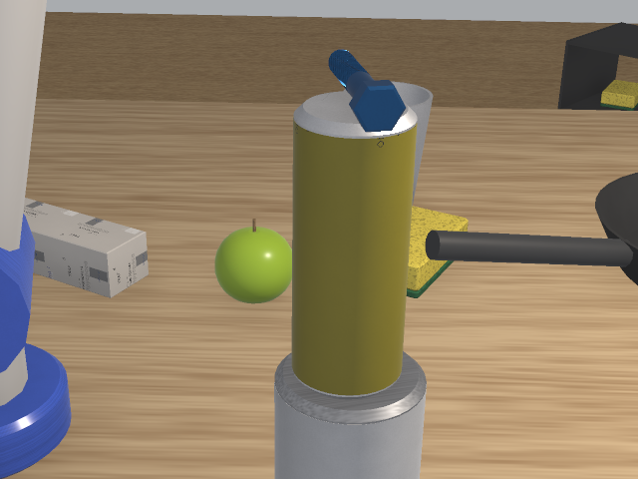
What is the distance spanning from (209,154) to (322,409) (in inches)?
25.14

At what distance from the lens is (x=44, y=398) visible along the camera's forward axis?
58.9cm

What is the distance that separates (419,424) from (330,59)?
177mm

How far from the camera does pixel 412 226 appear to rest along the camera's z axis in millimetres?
834

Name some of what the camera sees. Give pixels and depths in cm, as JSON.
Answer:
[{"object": "bolt", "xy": [367, 94], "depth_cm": 38.8}]

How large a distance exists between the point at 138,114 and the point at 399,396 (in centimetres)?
78.7

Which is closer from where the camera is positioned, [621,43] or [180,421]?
[180,421]

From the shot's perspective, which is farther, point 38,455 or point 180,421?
point 180,421

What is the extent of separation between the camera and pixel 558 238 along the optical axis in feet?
2.47

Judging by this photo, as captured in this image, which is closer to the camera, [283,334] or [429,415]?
[429,415]

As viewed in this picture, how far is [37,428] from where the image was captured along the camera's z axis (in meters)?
0.58

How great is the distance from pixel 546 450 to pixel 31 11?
1.275 ft

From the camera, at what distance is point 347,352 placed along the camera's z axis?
1.466ft

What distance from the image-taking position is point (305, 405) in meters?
0.46

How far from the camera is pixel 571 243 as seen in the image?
0.75 metres

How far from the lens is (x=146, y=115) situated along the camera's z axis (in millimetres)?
1175

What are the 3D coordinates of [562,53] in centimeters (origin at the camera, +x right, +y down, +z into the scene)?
(116.0, -88.4, 474.7)

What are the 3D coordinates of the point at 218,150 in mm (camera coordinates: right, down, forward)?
(-108, -96, 1073)
